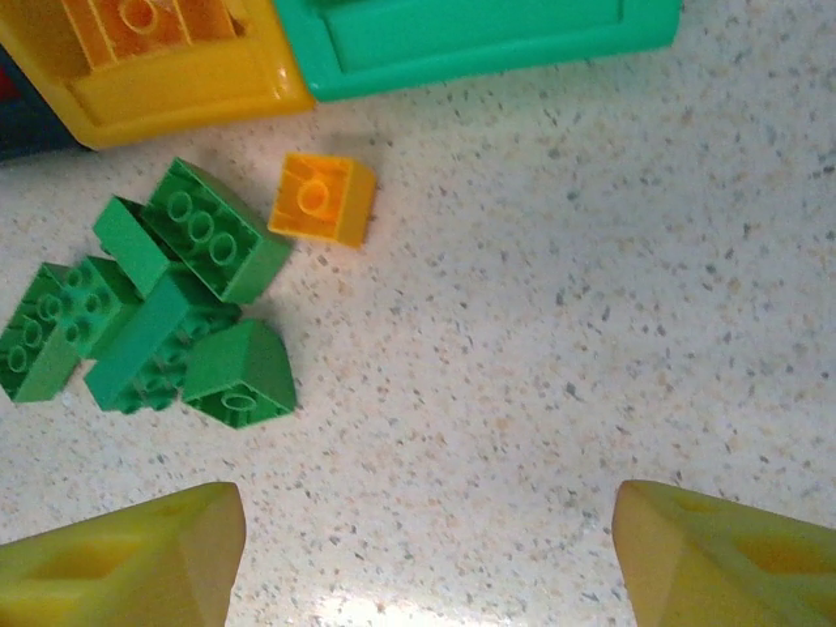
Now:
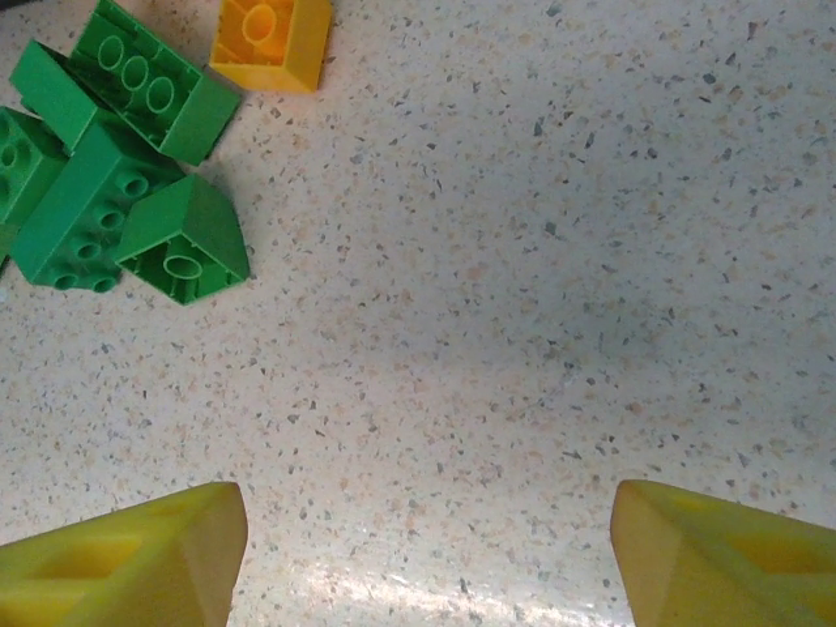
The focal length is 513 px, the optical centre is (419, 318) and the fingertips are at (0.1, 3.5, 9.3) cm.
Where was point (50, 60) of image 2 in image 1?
[128, 215]
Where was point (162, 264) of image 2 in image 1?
[221, 400]
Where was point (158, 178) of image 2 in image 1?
[218, 316]
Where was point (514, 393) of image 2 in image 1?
[537, 535]
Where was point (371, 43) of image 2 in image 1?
[410, 208]
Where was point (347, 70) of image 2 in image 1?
[388, 230]
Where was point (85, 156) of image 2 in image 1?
[157, 304]
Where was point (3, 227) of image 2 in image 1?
[83, 362]
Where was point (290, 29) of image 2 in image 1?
[341, 205]
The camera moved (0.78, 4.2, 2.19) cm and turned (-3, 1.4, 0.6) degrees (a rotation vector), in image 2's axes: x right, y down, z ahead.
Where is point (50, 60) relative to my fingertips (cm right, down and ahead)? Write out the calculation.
Match in image 1: (128, 215)
Lens distortion: small
Corrected for the turn = (128, 215) rotated by (3, -1.4, -0.6) degrees = (106, 188)
Disparity in y = 188 - 60 = 128 px
Pixels from centre = 188 - 318 = -130 px
Depth = (focal length × move down - pixels from centre × move ahead) / disparity = (513 × 4.2 - (-130) × 2.19) / 128 = (2154.6 - (-284.7)) / 128 = 2439.3 / 128 = 19.1 cm
Right of the camera ≈ -13.9 cm
Down from the camera ≈ -9.7 cm
Offset = (right, down, depth) - fingertips = (-13.9, -9.7, 19.1) - (0.1, 3.5, 9.3) = (-14.0, -13.2, 9.8) cm
Between the fingers? no
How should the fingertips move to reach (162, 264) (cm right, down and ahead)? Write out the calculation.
Match in image 1: (221, 400)
Lens distortion: small
Corrected for the turn = (221, 400) rotated by (3, -1.4, -0.6) degrees = (209, 375)
Disparity in y = 375 - 264 = 111 px
Pixels from centre = 375 - 318 = 57 px
Depth = (focal length × move down - pixels from centre × move ahead) / disparity = (513 × 4.2 - 57 × 2.19) / 111 = (2154.6 - 124.83) / 111 = 2029.77 / 111 = 18.3 cm
Right of the camera = (x - centre x) × depth / focal length = (162 - 419) × 18.3 / 513 = -9.2 cm
Down from the camera = (y - centre y) × depth / focal length = (264 - 318) × 18.3 / 513 = -1.9 cm
Offset = (right, down, depth) - fingertips = (-9.2, -1.9, 18.3) - (0.1, 3.5, 9.3) = (-9.3, -5.4, 9.0) cm
Between the fingers? no
